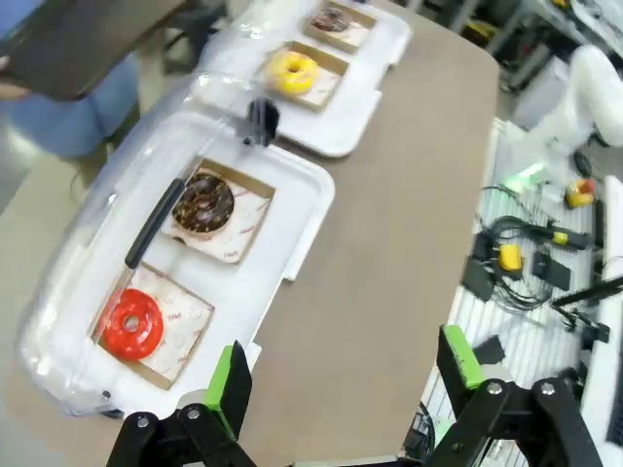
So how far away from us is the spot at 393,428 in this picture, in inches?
19.4 inches
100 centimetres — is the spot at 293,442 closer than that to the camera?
yes
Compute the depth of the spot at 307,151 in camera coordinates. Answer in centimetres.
62.7 centimetres
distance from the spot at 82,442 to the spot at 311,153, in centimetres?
59.3 centimetres
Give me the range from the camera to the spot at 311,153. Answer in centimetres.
62.7 centimetres
